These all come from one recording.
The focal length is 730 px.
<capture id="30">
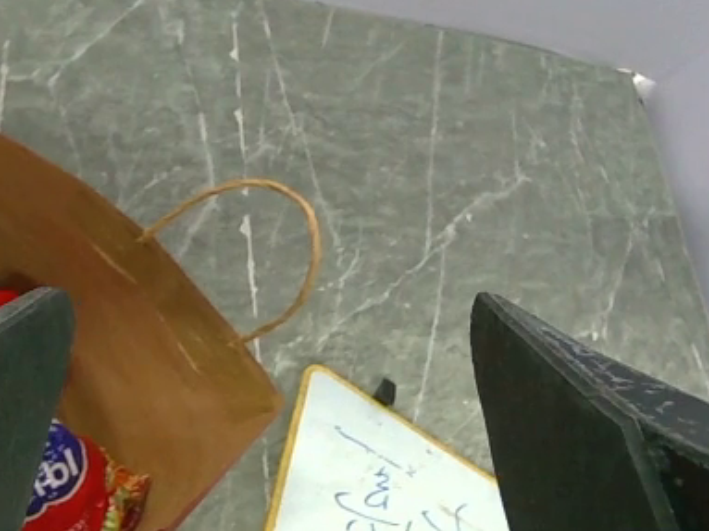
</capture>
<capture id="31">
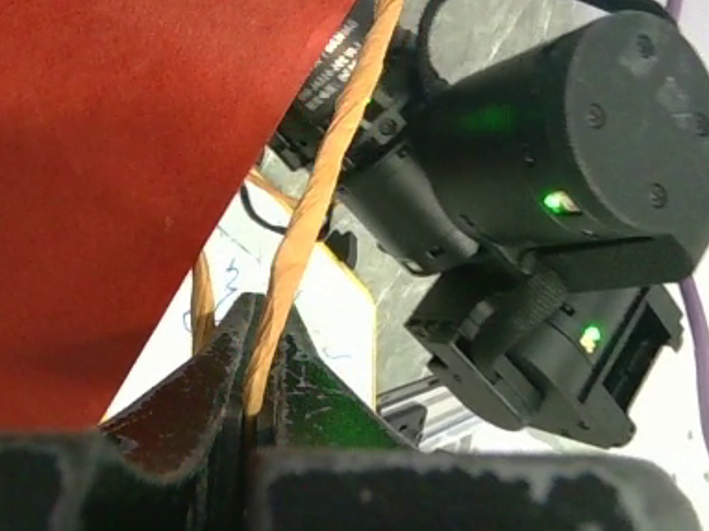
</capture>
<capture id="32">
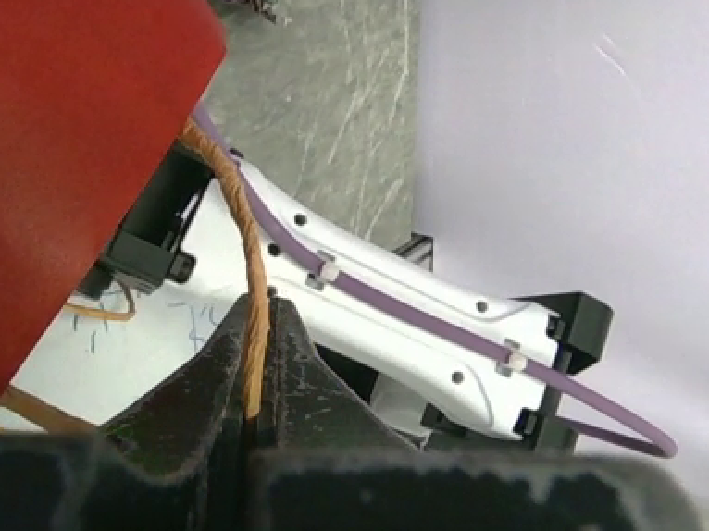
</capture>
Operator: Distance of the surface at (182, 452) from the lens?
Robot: 7.4 centimeters
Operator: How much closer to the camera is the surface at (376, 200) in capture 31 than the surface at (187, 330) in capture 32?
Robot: 19.1 centimeters
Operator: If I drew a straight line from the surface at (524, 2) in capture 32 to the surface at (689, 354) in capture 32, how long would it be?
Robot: 43.8 centimeters
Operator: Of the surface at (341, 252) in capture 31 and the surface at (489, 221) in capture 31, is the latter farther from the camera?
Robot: no
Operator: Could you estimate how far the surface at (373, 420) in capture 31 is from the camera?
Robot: 8.7 centimeters
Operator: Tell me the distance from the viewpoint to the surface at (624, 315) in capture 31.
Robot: 27.1 centimeters
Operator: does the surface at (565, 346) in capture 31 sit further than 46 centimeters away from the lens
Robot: no
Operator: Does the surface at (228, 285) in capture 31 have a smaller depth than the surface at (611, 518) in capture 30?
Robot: no
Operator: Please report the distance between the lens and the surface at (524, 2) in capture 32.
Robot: 80.1 centimeters
